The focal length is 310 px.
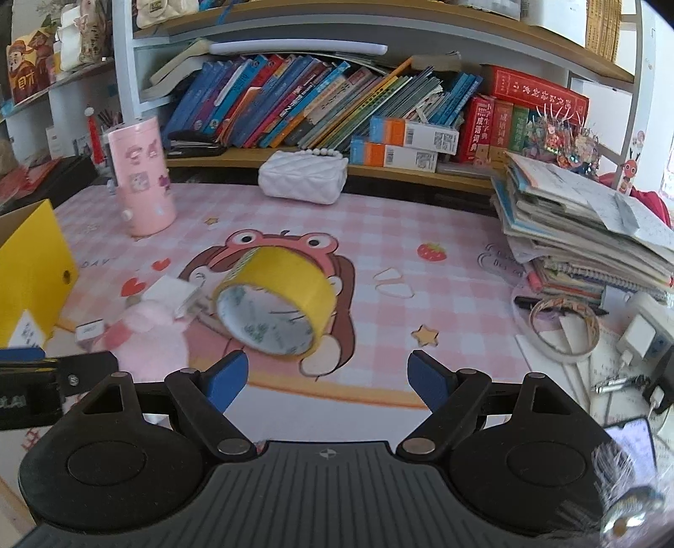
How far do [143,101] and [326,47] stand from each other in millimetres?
381

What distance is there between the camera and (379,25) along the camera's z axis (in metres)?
0.444

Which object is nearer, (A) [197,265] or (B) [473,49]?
(A) [197,265]

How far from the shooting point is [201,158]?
547mm

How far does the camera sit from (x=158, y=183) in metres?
0.376

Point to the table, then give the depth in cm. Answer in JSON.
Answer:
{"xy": [442, 269], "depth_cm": 35.0}

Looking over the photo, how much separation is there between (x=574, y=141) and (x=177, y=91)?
774mm

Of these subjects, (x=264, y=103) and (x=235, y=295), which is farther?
(x=264, y=103)

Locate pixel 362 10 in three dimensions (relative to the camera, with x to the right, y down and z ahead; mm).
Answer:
(60, -445, 373)

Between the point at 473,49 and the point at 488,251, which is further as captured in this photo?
the point at 473,49

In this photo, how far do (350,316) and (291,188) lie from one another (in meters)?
0.239

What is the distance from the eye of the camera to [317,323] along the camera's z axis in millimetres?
214

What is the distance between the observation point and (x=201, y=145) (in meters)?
0.555

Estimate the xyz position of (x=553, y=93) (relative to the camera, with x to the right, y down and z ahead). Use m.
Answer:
(0.416, -0.340, 0.384)

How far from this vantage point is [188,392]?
0.075 metres

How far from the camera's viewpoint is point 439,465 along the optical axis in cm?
5.2

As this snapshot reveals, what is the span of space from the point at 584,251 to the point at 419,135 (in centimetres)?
30.5

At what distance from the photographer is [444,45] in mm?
457
